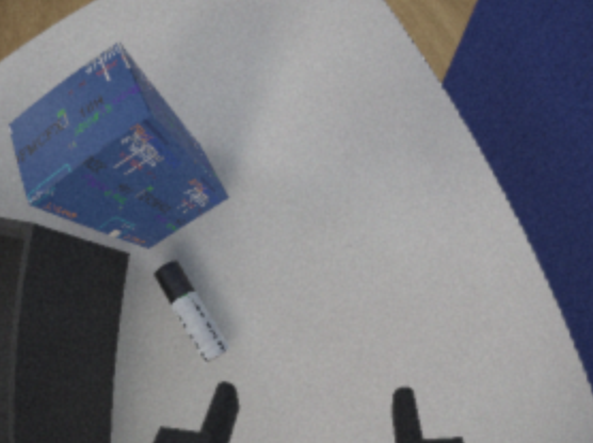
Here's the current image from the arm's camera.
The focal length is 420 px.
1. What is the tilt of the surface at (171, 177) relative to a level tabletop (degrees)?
90
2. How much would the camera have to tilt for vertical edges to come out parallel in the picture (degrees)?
77
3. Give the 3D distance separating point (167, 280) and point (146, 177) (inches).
3.2
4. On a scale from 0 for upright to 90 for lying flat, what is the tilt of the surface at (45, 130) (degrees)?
90
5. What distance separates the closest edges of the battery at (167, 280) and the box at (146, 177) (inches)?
0.7
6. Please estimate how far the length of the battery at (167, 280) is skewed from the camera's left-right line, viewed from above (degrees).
57
